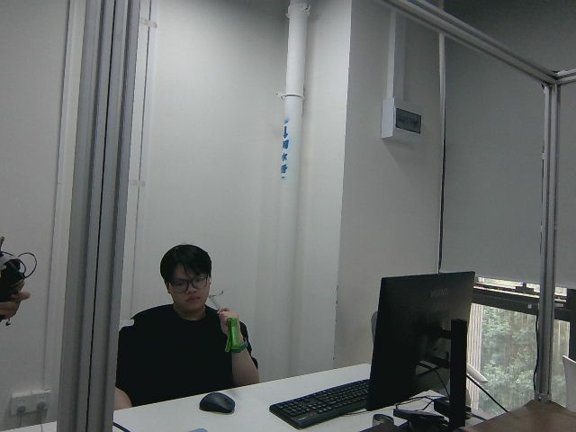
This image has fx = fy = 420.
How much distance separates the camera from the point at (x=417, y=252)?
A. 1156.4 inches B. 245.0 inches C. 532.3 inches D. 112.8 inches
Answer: D
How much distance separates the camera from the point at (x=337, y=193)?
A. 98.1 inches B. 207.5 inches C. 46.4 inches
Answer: A
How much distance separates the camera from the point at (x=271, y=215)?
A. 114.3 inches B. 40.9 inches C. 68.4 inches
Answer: A
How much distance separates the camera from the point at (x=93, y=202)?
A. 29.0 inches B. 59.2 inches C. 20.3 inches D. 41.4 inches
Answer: C
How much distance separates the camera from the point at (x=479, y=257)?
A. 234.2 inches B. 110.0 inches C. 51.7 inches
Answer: B
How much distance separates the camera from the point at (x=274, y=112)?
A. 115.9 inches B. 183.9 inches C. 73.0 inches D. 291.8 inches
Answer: A
